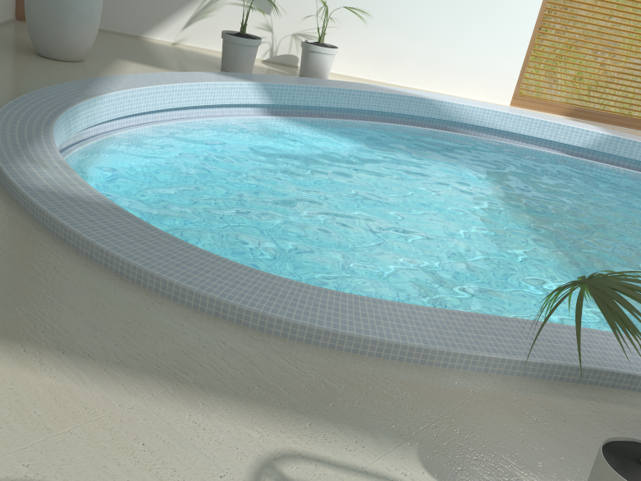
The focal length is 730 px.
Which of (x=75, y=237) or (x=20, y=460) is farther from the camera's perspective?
(x=75, y=237)

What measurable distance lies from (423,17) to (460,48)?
576mm

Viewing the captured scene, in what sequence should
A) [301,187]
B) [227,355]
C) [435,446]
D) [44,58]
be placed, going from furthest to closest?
[44,58] → [301,187] → [227,355] → [435,446]

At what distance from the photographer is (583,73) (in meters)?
15.7

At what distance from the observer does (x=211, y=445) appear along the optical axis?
2.09 meters

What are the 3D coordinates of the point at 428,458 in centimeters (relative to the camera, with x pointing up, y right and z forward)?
(-68, 33, 226)

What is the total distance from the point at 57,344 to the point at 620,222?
201 inches

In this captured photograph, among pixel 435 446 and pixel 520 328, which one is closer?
pixel 435 446

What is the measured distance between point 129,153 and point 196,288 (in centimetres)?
269

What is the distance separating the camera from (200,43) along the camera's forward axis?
27.3 feet

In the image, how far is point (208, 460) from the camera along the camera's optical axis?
6.66 ft

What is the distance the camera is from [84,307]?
2.65 m

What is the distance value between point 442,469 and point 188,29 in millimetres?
7020

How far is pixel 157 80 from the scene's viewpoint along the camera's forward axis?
237 inches

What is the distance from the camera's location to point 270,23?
27.2 feet

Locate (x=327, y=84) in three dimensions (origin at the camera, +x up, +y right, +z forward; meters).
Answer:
(1.59, 0.07, 7.48)

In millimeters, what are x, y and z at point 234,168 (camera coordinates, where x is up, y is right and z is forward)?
(532, -640, 5393)

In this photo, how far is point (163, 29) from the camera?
323 inches

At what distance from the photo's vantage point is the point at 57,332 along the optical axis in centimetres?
246

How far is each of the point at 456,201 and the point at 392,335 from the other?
10.4 feet

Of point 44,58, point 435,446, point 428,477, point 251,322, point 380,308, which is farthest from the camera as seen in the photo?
point 44,58

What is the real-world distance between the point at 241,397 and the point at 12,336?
796mm
